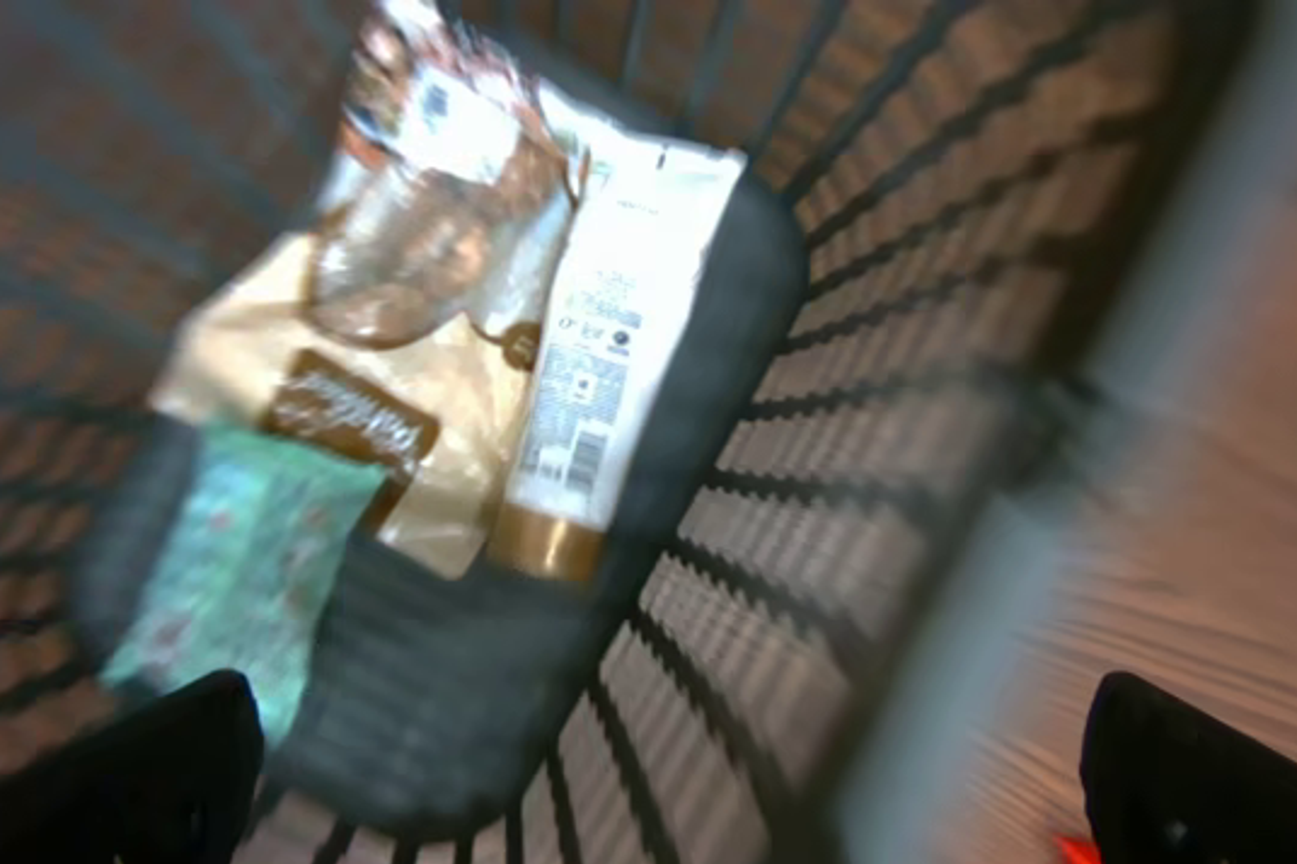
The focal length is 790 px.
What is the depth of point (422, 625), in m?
0.37
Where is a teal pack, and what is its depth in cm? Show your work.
Location: (238, 584)
Endpoints: (165, 547), (322, 605)
Size in the image = √((322 - 165)² + (605 - 547)²) = 167 px
Physical size ≈ 7.2 cm
Distance = focal length × physical size / size in the image = 790 × 7.2 / 167 = 34.1 cm
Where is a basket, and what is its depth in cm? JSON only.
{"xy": [545, 727], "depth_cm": 37.1}
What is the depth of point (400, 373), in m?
0.36
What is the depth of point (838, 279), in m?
0.35
